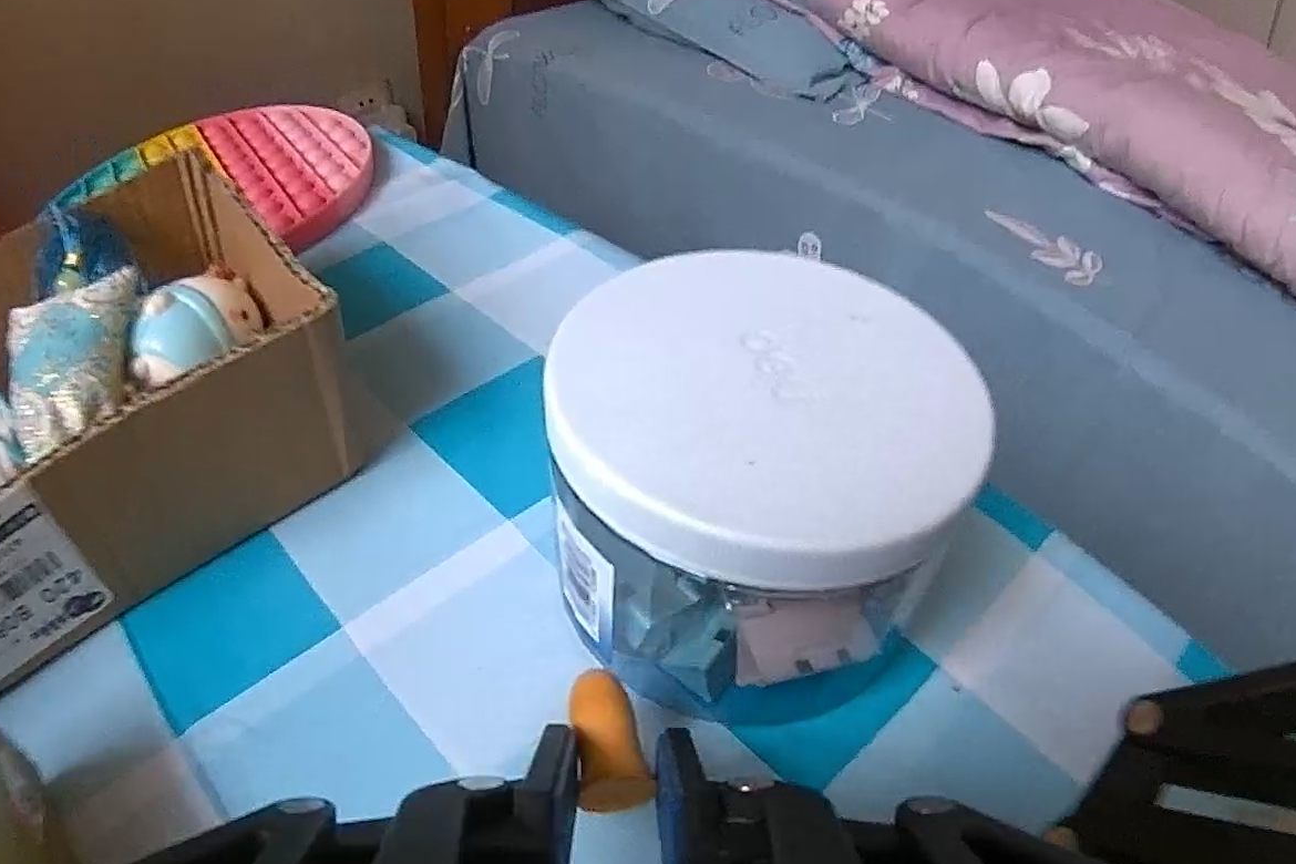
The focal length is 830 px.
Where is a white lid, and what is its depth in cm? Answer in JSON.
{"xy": [767, 418], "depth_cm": 16.2}
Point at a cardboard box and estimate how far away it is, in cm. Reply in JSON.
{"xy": [218, 453], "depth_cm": 20.0}
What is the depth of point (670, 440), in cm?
15.8
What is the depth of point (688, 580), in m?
0.16
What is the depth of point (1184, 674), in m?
0.20
